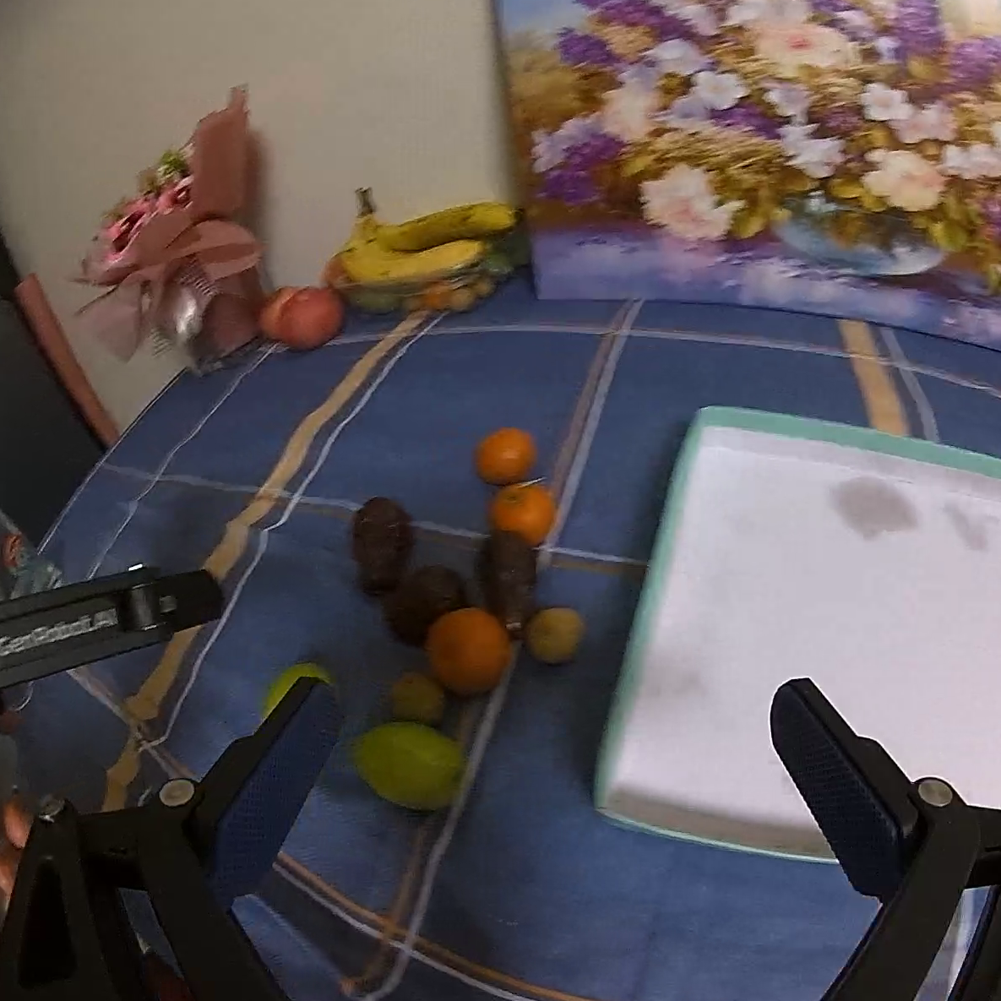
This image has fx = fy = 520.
<question>What would you say the width of the big orange located at (465, 641) is? Tell me briefly.</question>
<answer>I'd put it at 3.7 cm.</answer>
<question>What's nearer the camera in this picture, the woven blue checked cloth or the white tray? Tell me briefly.</question>
<answer>The woven blue checked cloth sits closer.</answer>
<question>Distance from the dark brown fruit located at (432, 592) to the white tray located at (949, 592)? Tell me briefly.</question>
<answer>It's about 26.7 cm.</answer>
